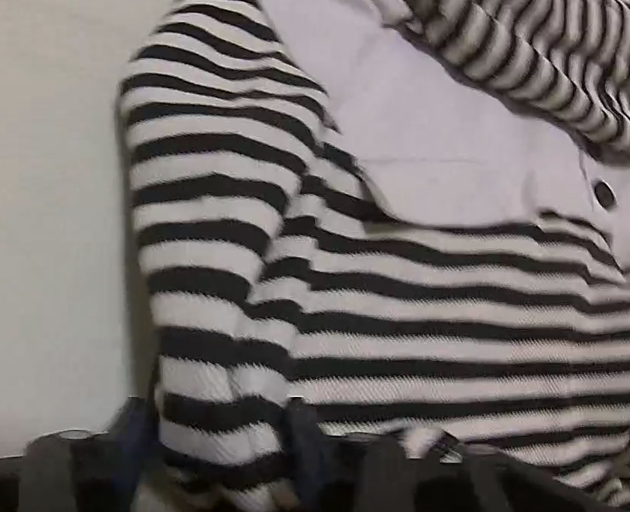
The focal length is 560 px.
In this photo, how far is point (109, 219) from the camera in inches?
7.14

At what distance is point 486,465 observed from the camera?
0.088m

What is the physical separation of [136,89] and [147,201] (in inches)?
2.01

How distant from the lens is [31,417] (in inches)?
5.89

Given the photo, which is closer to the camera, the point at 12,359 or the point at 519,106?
the point at 12,359

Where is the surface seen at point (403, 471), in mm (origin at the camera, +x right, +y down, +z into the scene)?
(15, 35, 86)

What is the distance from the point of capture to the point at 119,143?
7.58 inches

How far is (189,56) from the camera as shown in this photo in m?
0.202

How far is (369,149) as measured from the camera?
223 millimetres

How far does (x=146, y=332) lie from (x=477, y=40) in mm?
220

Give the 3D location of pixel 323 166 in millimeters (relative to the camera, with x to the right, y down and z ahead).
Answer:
(4, -33, 209)

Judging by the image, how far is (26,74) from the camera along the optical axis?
187 millimetres

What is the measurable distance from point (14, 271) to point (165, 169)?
0.060 metres

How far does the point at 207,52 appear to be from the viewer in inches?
8.13

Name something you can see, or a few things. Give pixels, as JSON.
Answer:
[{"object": "black-and-white striped knit garment", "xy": [423, 195]}]

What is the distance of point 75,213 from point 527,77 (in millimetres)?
240
